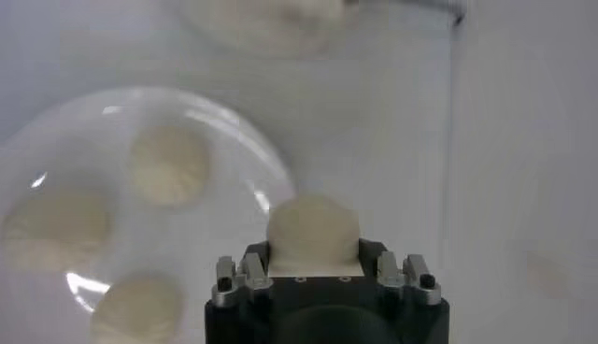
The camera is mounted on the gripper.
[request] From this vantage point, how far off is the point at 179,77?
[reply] Estimated at 355 millimeters.
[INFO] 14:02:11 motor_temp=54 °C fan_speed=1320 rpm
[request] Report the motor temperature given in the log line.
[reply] The motor temperature is 54 °C.
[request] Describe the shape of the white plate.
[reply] The plate is round.
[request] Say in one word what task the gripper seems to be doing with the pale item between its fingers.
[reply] Transferring
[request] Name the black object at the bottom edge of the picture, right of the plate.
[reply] It is a robotic gripper.
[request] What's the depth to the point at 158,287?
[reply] The point at 158,287 sits about 338 millimeters away.
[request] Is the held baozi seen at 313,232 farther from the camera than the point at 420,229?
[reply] No.
